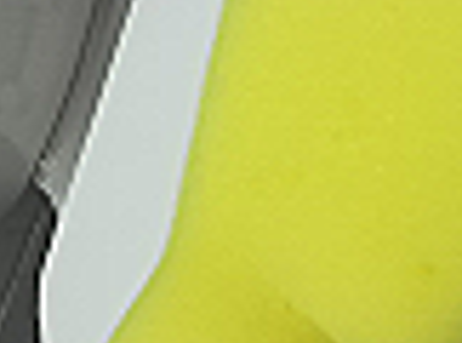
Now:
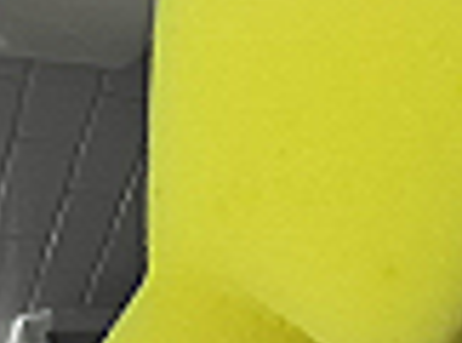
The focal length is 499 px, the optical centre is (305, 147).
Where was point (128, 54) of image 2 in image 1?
out of view
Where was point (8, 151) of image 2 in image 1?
out of view
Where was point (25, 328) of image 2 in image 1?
out of view
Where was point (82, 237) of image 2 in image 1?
out of view
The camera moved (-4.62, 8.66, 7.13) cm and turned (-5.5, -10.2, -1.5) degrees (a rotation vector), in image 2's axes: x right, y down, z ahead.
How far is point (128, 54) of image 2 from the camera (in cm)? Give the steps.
Same point in image 1: out of view, so can't triangulate
Depth by eye ≈ 42.5 cm
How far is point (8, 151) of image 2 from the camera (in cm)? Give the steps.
Same point in image 1: out of view, so can't triangulate
Depth by eye ≈ 60.7 cm
